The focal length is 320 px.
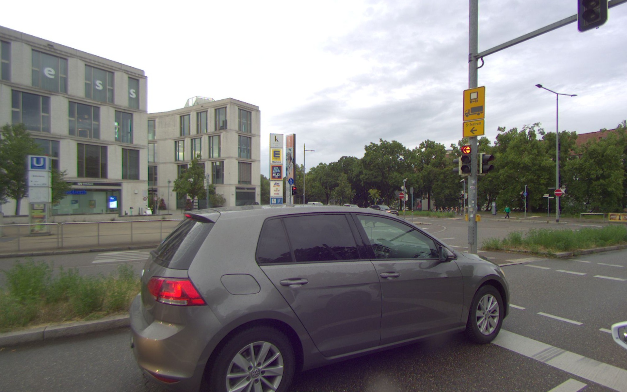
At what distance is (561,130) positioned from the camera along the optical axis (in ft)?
165

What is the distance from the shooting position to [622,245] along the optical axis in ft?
39.0

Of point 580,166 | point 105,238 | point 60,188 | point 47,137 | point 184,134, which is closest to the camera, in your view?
point 105,238

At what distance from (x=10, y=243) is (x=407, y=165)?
5935 centimetres

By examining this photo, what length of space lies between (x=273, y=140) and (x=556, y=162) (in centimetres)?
4056

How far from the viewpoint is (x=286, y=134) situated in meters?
40.2

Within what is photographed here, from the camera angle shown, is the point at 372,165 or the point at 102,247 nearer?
the point at 102,247

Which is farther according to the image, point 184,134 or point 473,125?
point 184,134

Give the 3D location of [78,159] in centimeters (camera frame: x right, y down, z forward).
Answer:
(-2441, -382, 3313)

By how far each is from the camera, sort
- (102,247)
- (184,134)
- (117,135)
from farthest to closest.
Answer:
(184,134) > (117,135) > (102,247)

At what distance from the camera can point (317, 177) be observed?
74.2 meters

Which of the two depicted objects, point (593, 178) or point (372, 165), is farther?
point (372, 165)

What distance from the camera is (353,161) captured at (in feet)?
230

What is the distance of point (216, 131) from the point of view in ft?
162

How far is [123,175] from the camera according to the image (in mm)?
36668

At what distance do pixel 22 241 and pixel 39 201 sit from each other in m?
3.92

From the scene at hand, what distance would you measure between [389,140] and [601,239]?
50701mm

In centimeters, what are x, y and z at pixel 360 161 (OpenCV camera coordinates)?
(954, -757, 6956)

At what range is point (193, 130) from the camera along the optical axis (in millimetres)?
52040

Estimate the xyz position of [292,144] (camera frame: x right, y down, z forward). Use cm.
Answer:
(-283, -633, 3935)

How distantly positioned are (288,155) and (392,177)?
82.4ft

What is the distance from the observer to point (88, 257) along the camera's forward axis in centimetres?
971

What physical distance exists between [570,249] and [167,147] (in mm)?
57245
